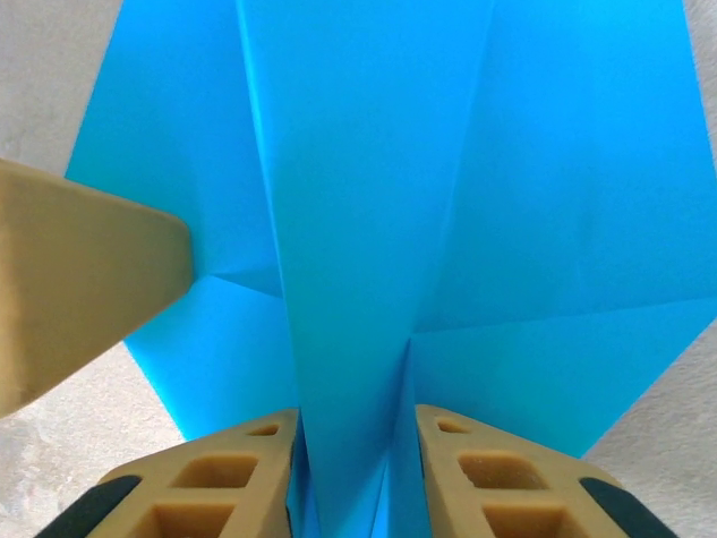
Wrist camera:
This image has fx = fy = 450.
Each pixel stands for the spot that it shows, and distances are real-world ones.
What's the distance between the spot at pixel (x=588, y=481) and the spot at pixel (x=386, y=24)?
0.081 m.

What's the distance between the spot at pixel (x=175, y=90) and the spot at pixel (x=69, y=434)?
0.120 m.

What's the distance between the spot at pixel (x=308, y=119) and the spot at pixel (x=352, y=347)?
0.043 m.

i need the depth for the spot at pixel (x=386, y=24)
0.080 m.

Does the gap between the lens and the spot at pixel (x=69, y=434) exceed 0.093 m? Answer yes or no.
Yes.

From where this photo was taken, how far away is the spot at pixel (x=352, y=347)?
0.086 m.

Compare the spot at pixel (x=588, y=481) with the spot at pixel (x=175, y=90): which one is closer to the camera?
The spot at pixel (x=588, y=481).

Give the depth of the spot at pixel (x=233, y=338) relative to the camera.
0.111 m.

